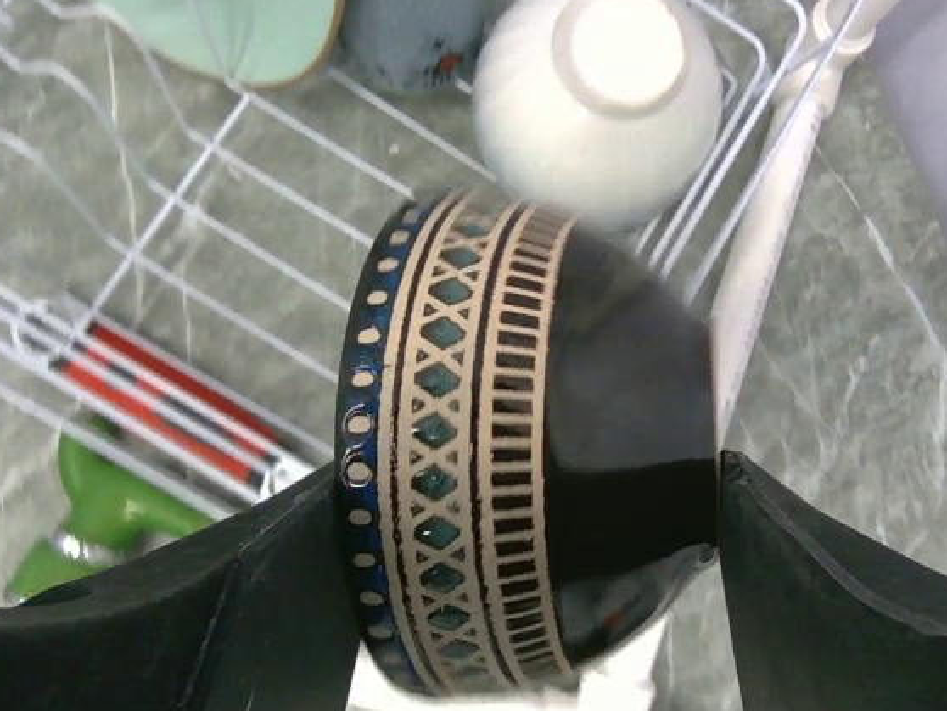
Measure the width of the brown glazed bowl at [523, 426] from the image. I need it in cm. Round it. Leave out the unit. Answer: 7
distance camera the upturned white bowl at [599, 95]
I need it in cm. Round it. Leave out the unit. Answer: 29
